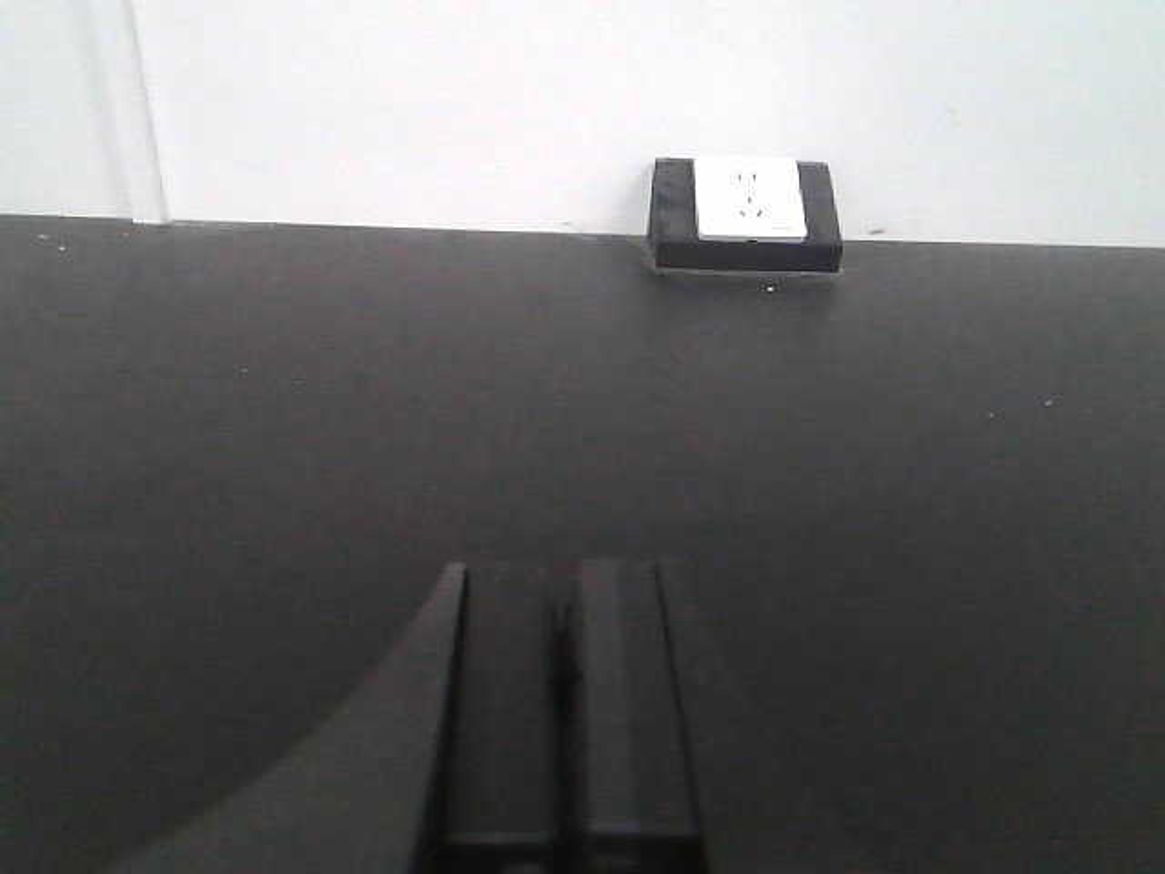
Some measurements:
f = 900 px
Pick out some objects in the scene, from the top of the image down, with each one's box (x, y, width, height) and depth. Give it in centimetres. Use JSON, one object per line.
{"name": "white power outlet", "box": [694, 157, 112, 85], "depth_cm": 73.2}
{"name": "black outlet box", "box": [648, 158, 195, 115], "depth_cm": 71.8}

